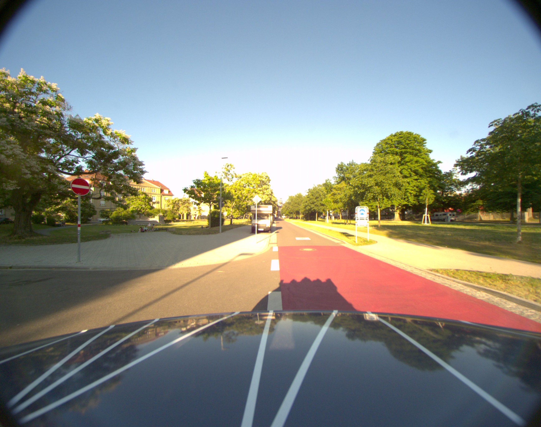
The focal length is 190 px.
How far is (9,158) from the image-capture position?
8.20m

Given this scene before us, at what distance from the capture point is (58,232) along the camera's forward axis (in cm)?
3009

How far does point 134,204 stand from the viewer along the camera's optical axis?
74.8 meters

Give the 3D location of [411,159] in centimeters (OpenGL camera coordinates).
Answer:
(2661, 1065, -3600)

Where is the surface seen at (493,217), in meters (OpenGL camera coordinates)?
(49.36, -0.37, -42.33)

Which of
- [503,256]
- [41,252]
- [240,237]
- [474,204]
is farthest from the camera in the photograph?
[474,204]

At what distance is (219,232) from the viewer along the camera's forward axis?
699 inches

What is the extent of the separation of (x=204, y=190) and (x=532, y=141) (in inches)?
818

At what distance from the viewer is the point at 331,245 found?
454 inches

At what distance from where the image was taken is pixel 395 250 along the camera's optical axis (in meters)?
9.43

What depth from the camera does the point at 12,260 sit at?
732 centimetres

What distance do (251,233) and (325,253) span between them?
36.0ft

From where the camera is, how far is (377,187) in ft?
59.6

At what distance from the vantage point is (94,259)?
753 cm

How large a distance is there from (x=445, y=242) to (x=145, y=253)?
49.9 feet

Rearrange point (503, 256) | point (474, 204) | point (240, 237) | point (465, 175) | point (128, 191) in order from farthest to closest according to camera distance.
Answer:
1. point (474, 204)
2. point (128, 191)
3. point (240, 237)
4. point (465, 175)
5. point (503, 256)

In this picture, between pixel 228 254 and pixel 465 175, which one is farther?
pixel 465 175

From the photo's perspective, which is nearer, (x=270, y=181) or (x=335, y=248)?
(x=335, y=248)

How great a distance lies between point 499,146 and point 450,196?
6675 cm

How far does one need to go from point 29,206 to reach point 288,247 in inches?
680

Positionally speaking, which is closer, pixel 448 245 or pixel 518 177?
pixel 518 177

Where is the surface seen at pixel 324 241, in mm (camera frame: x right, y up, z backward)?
(3683, -1797, -13235)

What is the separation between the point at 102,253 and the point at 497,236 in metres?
21.9
